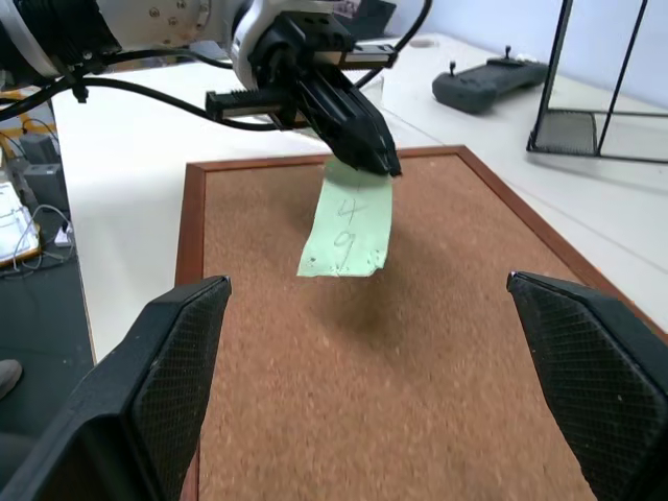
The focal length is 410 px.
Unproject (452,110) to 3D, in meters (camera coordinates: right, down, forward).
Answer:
(0.168, -0.191, 0.559)

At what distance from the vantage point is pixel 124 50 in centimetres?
26.5

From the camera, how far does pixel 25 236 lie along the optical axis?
1328 millimetres

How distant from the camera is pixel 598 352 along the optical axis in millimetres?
70

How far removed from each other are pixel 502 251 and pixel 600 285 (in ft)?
0.222

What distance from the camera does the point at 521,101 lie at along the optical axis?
0.594 metres

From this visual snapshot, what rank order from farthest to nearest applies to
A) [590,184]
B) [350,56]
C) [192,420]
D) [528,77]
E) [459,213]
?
1. [528,77]
2. [590,184]
3. [459,213]
4. [350,56]
5. [192,420]

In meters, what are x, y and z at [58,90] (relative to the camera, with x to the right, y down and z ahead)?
(-0.179, -0.106, 0.269)

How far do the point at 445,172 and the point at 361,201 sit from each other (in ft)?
0.709

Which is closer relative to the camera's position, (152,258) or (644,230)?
(152,258)

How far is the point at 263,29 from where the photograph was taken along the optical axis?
22.7cm

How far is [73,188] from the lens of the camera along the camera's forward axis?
1.200ft

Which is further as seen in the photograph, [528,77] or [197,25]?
[528,77]

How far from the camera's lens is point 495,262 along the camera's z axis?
0.300 metres

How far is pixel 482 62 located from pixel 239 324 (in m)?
0.707

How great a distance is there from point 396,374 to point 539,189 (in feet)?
0.915

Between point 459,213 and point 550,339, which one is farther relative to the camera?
point 459,213

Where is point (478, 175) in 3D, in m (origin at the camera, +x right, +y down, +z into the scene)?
(0.145, -0.073, 0.400)

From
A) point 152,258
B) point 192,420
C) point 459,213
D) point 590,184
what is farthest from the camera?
point 590,184

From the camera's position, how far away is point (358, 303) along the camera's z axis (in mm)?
264

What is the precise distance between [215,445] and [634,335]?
17.8 centimetres

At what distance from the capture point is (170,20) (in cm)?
25.5

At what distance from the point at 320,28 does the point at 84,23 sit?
14.3 centimetres
